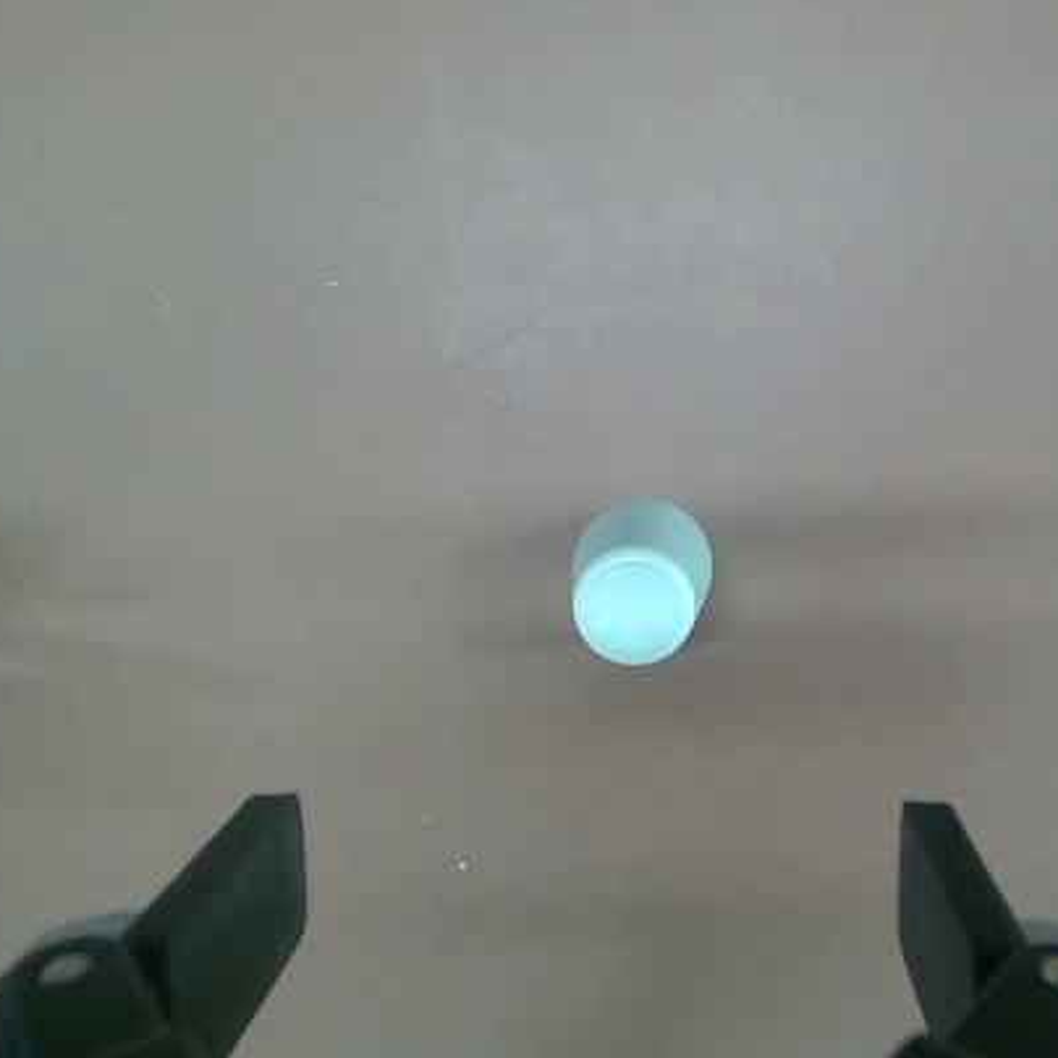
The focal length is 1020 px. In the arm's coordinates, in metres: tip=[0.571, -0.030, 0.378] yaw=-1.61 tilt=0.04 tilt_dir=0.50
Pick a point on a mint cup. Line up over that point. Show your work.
Mint cup: at (640, 556)
Spot straight below the gripper: (667, 523)
Gap right in the picture ≈ -0.011 m
Gap up in the picture ≈ -0.007 m
Picture right, in the arm's axes = (cos(yaw), sin(yaw)) = (cos(-1.61), sin(-1.61)) = (-0.039, -0.999)
Picture up, in the arm's axes = (-sin(yaw), cos(yaw)) = (0.999, -0.039)
Move = gap right · picture right + gap up · picture up = -0.011 · (-0.039, -0.999) + (-0.007) · (0.999, -0.039) = (-0.007, 0.011) m
Goal = tip + move = (0.571, -0.030) + (-0.007, 0.011) = (0.564, -0.019) m
Distance to move = √((-0.007)² + 0.011²) = 0.013 m
Lined up already (within 0.02 m)? 0.013 < 0.02, so yes
